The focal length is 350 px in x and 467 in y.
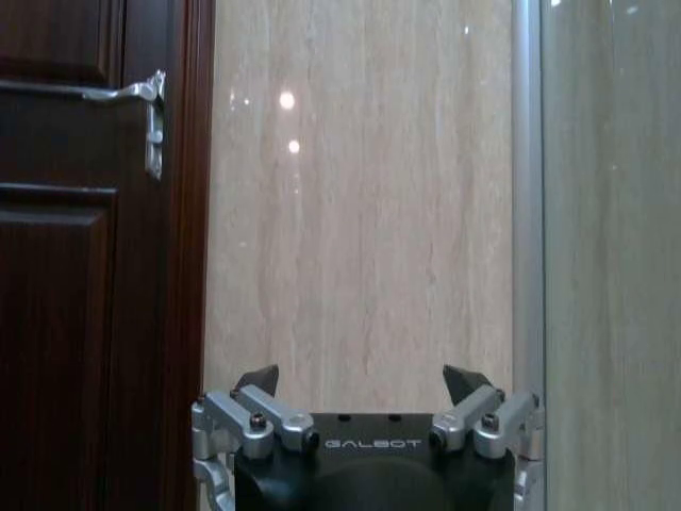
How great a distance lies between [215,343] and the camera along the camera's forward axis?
51.6 centimetres

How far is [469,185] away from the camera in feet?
1.88

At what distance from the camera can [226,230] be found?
0.53 meters

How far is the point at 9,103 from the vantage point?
0.59 m

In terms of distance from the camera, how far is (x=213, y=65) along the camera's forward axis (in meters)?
0.52

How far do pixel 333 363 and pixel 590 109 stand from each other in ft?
1.80

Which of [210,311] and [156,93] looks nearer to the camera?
[210,311]

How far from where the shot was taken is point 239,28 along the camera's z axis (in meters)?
0.54

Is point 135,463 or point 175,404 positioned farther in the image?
point 135,463

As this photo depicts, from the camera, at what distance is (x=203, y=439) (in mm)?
148

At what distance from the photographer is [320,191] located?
1.789 feet

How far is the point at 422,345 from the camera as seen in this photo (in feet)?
1.81

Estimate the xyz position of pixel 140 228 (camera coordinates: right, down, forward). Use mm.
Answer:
(-358, -45, 601)

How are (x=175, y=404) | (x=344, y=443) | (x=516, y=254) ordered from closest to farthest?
(x=344, y=443), (x=175, y=404), (x=516, y=254)

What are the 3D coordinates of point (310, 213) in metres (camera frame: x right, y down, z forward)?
(-0.053, -0.058, 0.542)

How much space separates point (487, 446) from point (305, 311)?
42.0 cm

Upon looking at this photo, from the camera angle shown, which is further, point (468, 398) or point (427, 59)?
point (427, 59)

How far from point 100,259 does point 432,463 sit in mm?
657

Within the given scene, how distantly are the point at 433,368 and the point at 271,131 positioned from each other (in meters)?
0.38

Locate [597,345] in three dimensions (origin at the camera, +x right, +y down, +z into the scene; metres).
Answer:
(0.432, 0.106, 0.578)

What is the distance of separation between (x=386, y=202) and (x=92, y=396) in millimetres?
559

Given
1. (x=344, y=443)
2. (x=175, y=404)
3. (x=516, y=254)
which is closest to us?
(x=344, y=443)

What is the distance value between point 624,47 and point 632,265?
29.5 centimetres
